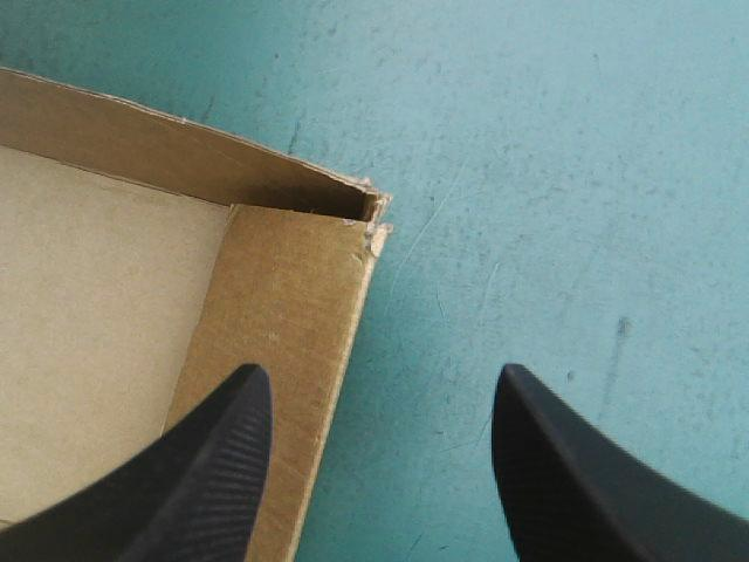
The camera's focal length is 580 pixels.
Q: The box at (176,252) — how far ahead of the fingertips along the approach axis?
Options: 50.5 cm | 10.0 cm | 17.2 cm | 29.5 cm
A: 17.2 cm
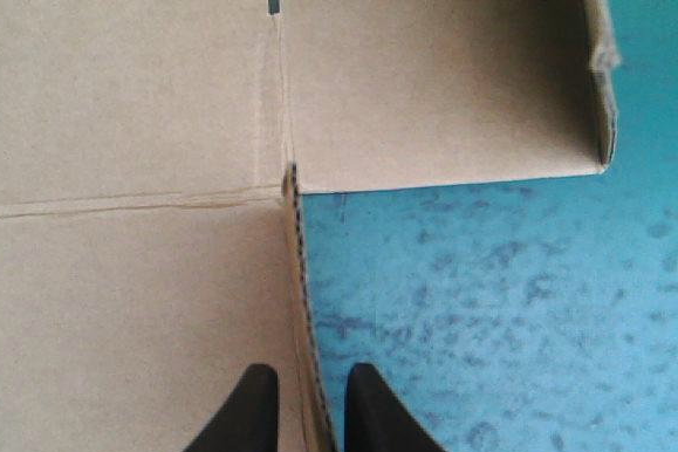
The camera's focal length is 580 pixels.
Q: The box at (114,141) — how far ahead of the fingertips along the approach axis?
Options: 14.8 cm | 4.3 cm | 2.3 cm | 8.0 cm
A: 8.0 cm
